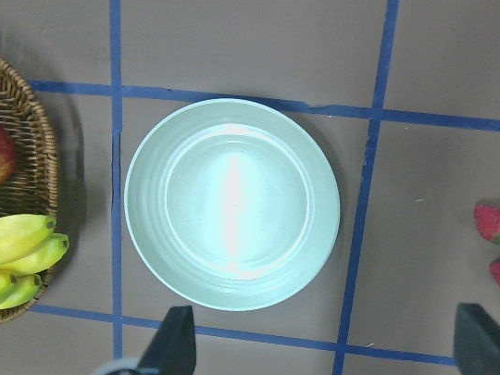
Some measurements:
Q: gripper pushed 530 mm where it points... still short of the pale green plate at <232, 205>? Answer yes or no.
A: No.
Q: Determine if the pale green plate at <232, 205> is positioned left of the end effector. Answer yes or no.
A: Yes.
